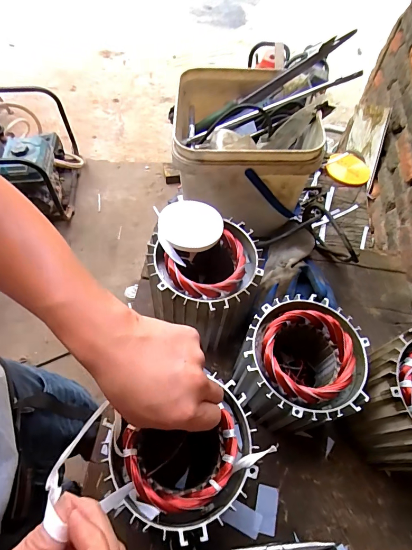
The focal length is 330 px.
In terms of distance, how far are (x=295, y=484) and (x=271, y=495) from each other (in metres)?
0.03

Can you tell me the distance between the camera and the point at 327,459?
0.43 meters

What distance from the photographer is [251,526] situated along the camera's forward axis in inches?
15.67

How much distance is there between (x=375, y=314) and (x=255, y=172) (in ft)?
0.99

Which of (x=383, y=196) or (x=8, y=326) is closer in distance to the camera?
(x=383, y=196)

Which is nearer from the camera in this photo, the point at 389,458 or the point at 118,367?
the point at 118,367

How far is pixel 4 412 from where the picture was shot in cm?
33.8

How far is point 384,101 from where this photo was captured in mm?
1005

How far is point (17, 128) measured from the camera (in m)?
1.91

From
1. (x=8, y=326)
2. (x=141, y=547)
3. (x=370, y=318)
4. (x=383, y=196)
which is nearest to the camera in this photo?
(x=141, y=547)

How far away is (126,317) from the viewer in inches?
10.21

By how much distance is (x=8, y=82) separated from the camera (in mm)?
2232

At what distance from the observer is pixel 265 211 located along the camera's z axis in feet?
1.74

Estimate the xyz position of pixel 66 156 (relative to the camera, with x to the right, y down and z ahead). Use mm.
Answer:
(-776, -658, 1827)

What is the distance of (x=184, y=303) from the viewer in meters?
0.37

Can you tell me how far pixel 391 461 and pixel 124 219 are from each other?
1549 millimetres

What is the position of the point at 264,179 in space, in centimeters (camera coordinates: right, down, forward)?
(8.3, -13.4, 46.4)

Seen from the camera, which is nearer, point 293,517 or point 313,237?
point 293,517

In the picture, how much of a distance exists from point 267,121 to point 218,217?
0.609 feet

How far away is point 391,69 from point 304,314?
992mm

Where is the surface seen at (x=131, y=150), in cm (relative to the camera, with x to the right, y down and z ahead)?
(-52.7, -87.6, 232.1)

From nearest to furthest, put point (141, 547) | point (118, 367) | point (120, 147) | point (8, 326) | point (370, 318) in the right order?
point (118, 367), point (141, 547), point (370, 318), point (8, 326), point (120, 147)

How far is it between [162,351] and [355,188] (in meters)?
0.56
